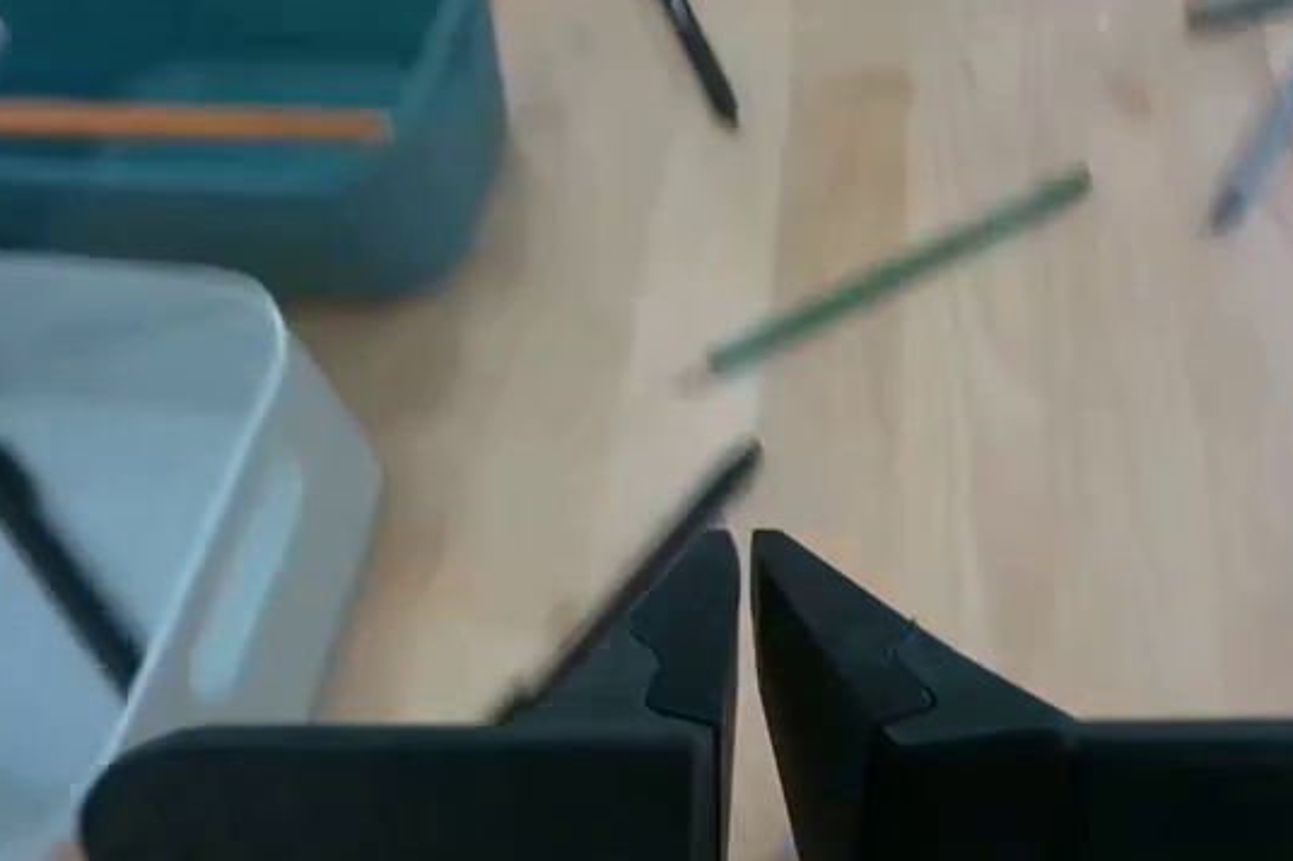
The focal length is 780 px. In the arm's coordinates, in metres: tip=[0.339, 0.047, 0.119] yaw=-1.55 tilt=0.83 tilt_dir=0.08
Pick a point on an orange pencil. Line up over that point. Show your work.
Orange pencil: pixel (138, 121)
Going straight down, the gripper lands at: (743, 703)
Error right in the picture ≈ -0.209 m
Error up in the picture ≈ 0.193 m
Picture right, in the arm's axes = (cos(yaw), sin(yaw)) = (cos(-1.55), sin(-1.55)) = (0.021, -1.000)
Picture up, in the arm's axes = (-sin(yaw), cos(yaw)) = (1.000, 0.021)
Move = error right × picture right + error up × picture up = -0.209 × (0.021, -1.000) + 0.193 × (1.000, 0.021) = (0.189, 0.213) m
Target = tip + move = (0.339, 0.047) + (0.189, 0.213) = (0.528, 0.260) m
Distance to move = √(0.189² + 0.213²) = 0.285 m
Lined up before the move (within 0.02 m)? 0.285 ≥ 0.02, so no
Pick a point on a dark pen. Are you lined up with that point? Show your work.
Dark pen: pixel (42, 560)
Going straight down, the gripper lands at: (743, 703)
Error right in the picture ≈ -0.226 m
Error up in the picture ≈ 0.046 m
Picture right, in the arm's axes = (cos(yaw), sin(yaw)) = (cos(-1.55), sin(-1.55)) = (0.021, -1.000)
Picture up, in the arm's axes = (-sin(yaw), cos(yaw)) = (1.000, 0.021)
Move = error right × picture right + error up × picture up = -0.226 × (0.021, -1.000) + 0.046 × (1.000, 0.021) = (0.041, 0.227) m
Target = tip + move = (0.339, 0.047) + (0.041, 0.227) = (0.380, 0.274) m
Distance to move = √(0.041² + 0.227²) = 0.231 m
Lined up (within 0.02 m)? 0.231 ≥ 0.02, so no
